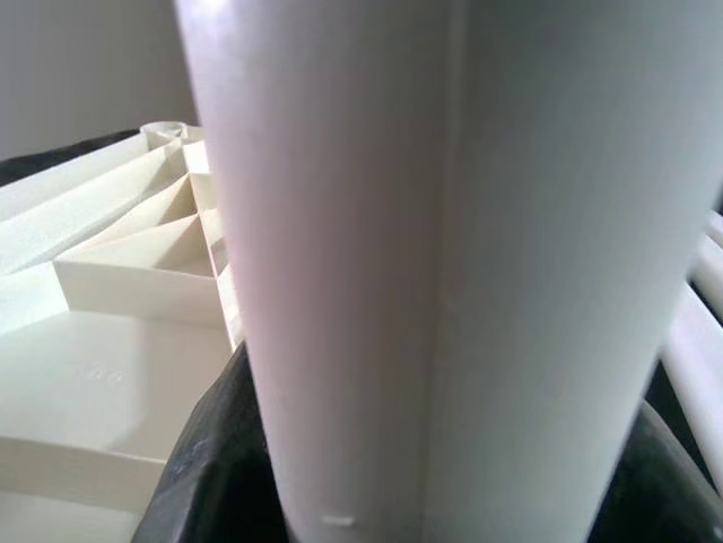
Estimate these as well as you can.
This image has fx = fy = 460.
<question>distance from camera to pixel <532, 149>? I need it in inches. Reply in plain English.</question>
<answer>The range from the camera to pixel <532, 149> is 1.7 in.</answer>
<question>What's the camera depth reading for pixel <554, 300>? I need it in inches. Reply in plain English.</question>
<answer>Pixel <554, 300> appears at a camera distance of 1.9 in.</answer>
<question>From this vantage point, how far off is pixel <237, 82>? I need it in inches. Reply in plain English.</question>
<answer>The depth of pixel <237, 82> is 1.8 in.</answer>
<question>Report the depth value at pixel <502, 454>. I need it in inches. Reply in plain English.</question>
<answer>Pixel <502, 454> sits 2.3 in from the camera.</answer>
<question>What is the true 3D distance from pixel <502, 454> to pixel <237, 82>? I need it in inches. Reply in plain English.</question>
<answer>The real-world distance between pixel <502, 454> and pixel <237, 82> is approximately 2.1 in.</answer>
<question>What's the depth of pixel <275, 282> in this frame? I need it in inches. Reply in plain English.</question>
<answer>Pixel <275, 282> is at a depth of 2.1 in.</answer>
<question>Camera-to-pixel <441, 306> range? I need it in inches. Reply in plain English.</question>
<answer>From where the picture was taken, pixel <441, 306> is about 2.0 in away.</answer>
